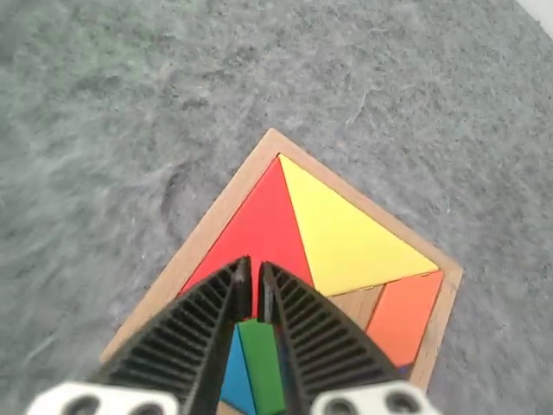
The camera depth at the spot at pixel (73, 330) is 14.6 cm.
Going straight from the tray at pixel (356, 304) to the spot at pixel (73, 330) covers 11.9 cm.
In this image, the depth of the tray at pixel (356, 304) is roughly 18.3 cm.
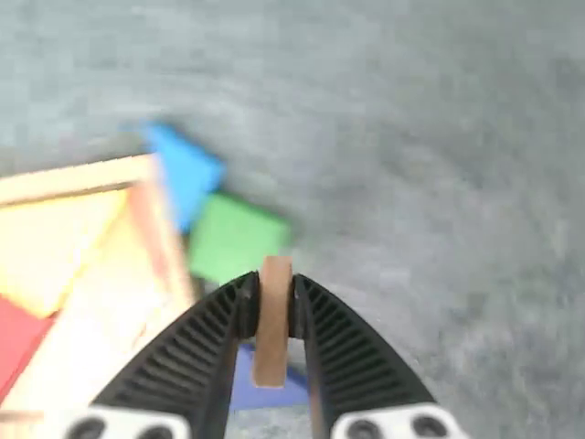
The camera depth at the spot at pixel (477, 329) is 18.7 cm.
Going straight from the spot at pixel (513, 404) to the green square at pixel (233, 240) covers 14.9 cm.
In this image, the depth of the spot at pixel (71, 400) is roughly 19.8 cm.
